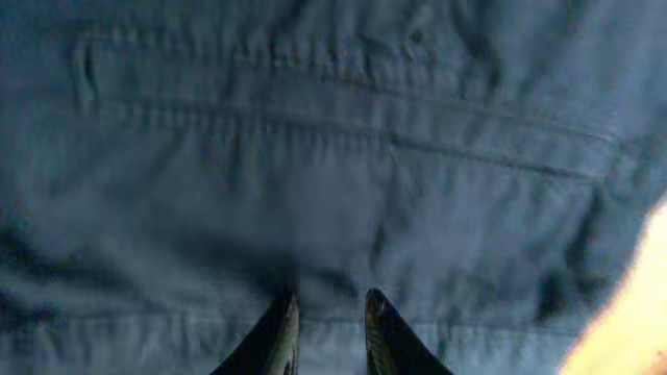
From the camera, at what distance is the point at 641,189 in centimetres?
14.6

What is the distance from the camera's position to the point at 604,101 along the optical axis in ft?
0.406

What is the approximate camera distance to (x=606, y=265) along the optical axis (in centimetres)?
15.6

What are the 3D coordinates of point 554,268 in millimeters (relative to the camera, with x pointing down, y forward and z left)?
(36, 152, -100)

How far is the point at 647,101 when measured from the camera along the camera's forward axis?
0.128 m

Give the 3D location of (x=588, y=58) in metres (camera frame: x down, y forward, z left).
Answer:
(-0.045, 0.116, -0.088)

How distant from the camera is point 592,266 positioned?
0.507ft

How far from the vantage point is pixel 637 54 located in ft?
0.390

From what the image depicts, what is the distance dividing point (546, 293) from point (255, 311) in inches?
5.17

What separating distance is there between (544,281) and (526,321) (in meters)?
0.022

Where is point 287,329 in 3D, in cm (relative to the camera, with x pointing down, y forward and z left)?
(3.2, 7.6, 1.1)

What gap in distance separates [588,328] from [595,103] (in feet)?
0.395

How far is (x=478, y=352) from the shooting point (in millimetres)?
158

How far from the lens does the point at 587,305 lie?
0.164 meters

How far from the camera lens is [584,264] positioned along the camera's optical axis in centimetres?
15.3

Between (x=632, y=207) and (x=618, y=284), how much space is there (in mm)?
43
